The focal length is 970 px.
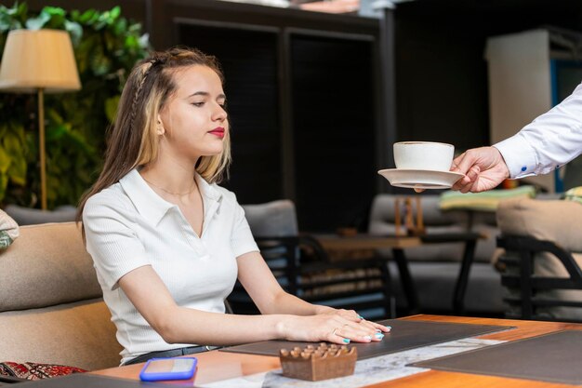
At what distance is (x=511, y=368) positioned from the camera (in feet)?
4.96

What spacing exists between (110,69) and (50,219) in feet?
8.45

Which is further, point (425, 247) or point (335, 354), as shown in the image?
point (425, 247)

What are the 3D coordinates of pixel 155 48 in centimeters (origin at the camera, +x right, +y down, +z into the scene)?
(-101, -108, 721)

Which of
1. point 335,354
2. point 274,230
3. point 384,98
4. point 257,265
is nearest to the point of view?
point 335,354

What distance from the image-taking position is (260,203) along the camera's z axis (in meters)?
8.11

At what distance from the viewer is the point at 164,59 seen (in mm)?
2539

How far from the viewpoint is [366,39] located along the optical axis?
900 cm

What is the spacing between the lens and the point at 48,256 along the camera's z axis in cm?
260

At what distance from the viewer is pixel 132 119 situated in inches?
98.2

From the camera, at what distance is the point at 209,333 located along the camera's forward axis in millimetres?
2096

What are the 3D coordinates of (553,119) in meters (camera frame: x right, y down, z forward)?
(0.71, -0.20, 2.61)

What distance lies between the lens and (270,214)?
208 inches

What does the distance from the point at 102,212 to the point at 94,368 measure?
521 mm

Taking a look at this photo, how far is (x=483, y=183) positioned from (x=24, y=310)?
1241mm

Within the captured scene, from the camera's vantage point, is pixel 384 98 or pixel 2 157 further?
pixel 384 98

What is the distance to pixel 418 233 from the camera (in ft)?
21.4

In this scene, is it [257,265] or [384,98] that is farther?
[384,98]

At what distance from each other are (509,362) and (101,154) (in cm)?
553

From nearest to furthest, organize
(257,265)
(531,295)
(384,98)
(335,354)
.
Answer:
(335,354), (257,265), (531,295), (384,98)

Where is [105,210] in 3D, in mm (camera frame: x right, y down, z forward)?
(-437, 39, 2273)

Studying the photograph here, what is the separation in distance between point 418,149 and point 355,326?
0.37m

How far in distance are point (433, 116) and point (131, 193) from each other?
7.28 metres
